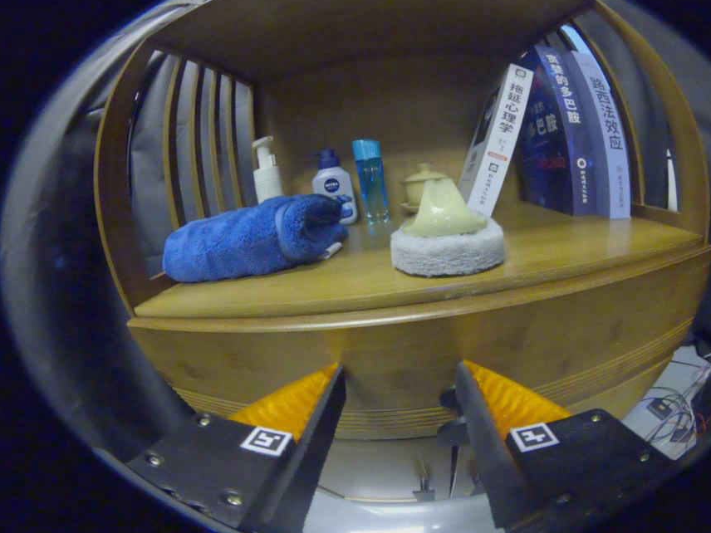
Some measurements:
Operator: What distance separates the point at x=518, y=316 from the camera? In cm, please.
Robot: I'd say 11.8 centimetres.
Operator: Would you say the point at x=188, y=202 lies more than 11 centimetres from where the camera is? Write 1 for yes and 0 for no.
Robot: 1
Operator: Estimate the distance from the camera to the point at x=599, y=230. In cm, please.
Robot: 16.6 centimetres from the camera.
